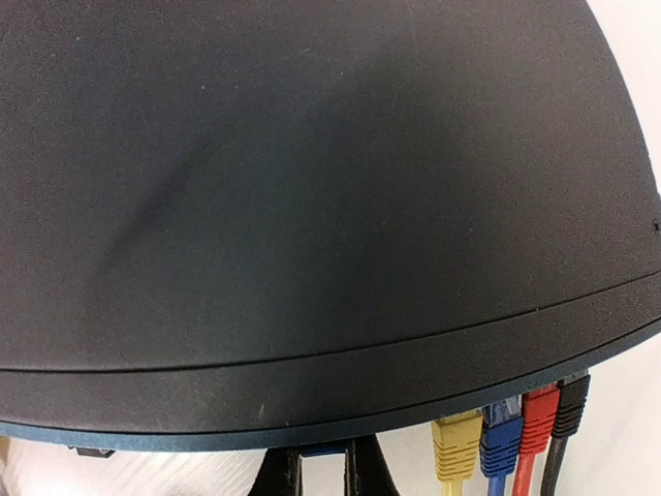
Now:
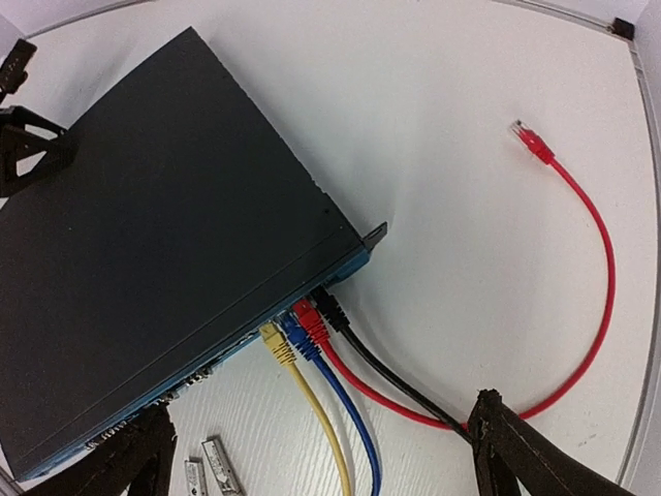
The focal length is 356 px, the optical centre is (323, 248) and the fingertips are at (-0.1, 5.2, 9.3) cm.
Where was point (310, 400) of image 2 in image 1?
out of view
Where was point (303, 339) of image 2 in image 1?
[508, 442]
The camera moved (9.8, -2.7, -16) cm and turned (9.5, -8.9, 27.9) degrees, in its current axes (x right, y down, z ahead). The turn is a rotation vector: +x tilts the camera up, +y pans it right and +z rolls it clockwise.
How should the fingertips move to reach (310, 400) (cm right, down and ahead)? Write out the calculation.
In image 1: out of view, so can't triangulate
Depth by eye ≈ 23.7 cm
Right of the camera ≈ -0.9 cm
Down from the camera ≈ 10.8 cm
From the fingertips = (right, down, depth) − fingertips = (-0.9, 10.8, 23.7) − (-0.1, 5.2, 9.3) = (-0.8, 5.6, 14.4) cm
Between the fingers? no
